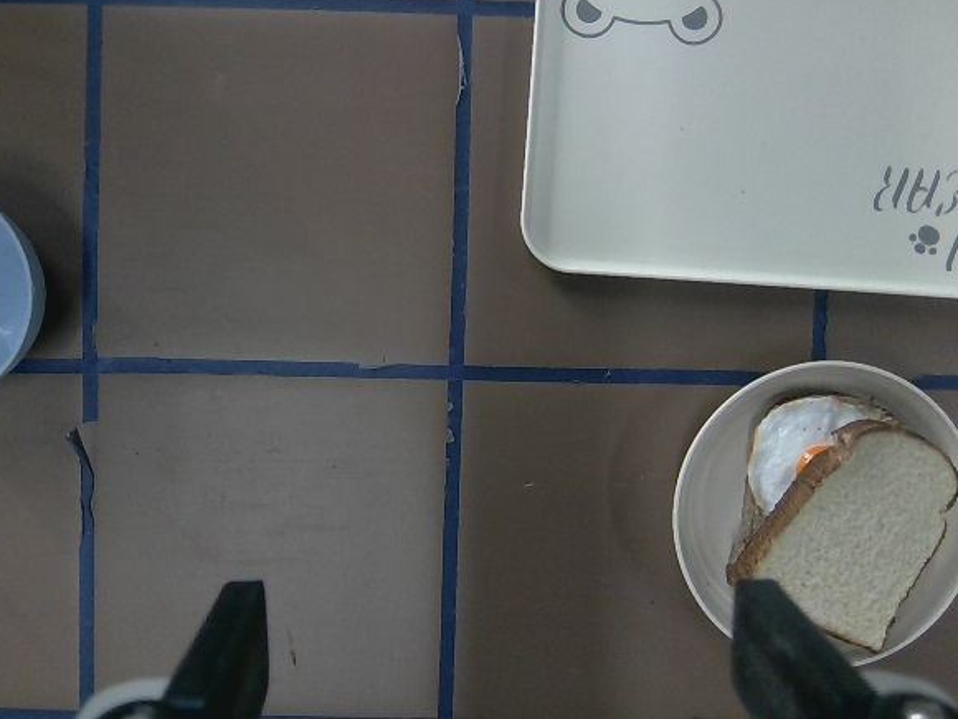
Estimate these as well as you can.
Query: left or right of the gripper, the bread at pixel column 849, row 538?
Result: right
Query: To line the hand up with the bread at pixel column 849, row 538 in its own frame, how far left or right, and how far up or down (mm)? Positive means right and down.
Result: 245, 107
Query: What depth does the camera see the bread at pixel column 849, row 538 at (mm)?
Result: 472
